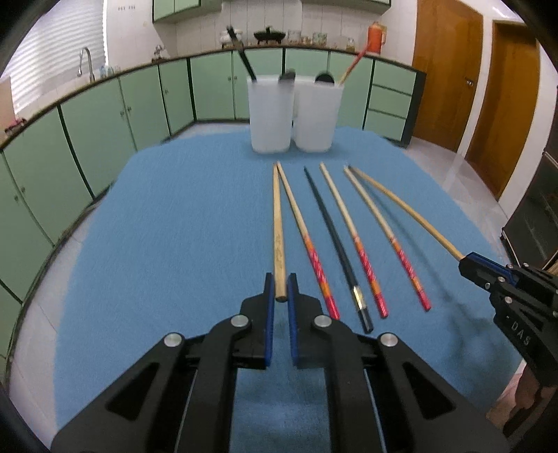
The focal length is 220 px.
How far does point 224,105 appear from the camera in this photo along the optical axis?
1.795 metres

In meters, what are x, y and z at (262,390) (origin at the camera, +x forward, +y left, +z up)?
(0.116, 0.012, -0.111)

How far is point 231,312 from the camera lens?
159mm

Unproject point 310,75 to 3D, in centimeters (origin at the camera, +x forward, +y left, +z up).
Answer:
(143.7, -25.1, 127.6)

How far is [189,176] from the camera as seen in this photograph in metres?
0.296

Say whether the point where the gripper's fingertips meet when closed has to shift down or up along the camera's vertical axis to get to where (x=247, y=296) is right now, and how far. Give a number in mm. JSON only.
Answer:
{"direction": "down", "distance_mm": 22}

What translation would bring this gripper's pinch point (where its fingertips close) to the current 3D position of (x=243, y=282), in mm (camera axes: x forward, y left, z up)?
(48, 31, -12)

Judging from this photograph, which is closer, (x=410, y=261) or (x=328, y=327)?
(x=328, y=327)

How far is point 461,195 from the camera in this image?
121.9 cm

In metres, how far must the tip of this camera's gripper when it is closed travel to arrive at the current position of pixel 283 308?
0.043

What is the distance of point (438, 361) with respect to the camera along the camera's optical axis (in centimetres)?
11.8

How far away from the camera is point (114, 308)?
0.486ft

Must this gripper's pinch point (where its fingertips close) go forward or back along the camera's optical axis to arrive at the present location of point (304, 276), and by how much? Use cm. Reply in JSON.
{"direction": "forward", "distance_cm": 5.4}

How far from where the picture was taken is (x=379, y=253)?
20.2 centimetres

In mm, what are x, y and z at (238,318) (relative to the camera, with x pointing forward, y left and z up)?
(74, 16, -34)

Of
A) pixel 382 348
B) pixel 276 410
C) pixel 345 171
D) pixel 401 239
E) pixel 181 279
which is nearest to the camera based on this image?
pixel 382 348

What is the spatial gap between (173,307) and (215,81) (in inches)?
83.97

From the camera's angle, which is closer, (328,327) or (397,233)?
(328,327)

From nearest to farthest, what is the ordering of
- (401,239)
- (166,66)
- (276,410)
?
(276,410) < (401,239) < (166,66)

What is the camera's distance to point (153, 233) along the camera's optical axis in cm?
21.6

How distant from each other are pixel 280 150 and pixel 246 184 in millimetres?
111

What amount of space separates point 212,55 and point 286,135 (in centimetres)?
191.0

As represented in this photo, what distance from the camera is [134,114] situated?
44.43 inches

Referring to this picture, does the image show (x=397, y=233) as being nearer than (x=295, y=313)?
No

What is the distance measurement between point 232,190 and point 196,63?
209.2 centimetres

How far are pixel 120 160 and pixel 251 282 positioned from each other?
1.560 meters

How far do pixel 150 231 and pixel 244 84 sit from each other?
6.291 feet
